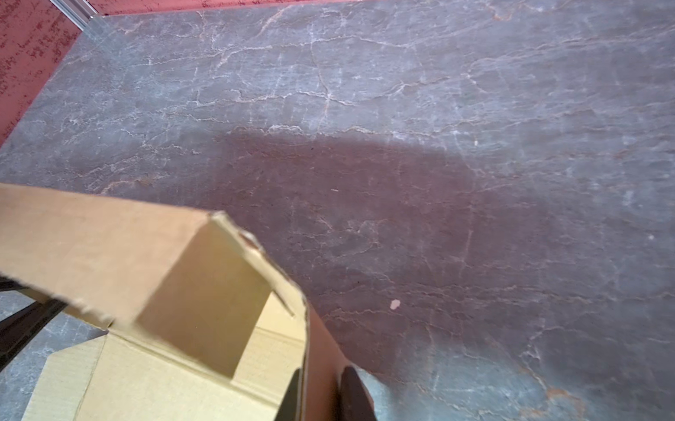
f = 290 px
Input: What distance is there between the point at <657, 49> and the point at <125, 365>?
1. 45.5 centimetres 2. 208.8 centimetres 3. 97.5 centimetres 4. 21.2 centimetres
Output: 1. 45.5 centimetres
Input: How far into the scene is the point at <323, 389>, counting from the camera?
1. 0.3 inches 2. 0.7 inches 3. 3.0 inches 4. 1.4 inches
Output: 3. 3.0 inches
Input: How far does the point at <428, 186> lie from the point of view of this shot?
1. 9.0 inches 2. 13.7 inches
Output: 1. 9.0 inches
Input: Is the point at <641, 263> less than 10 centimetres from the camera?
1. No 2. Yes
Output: 1. No
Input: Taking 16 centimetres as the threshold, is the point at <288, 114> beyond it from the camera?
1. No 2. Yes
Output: 2. Yes
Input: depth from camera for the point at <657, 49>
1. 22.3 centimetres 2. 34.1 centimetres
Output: 1. 22.3 centimetres
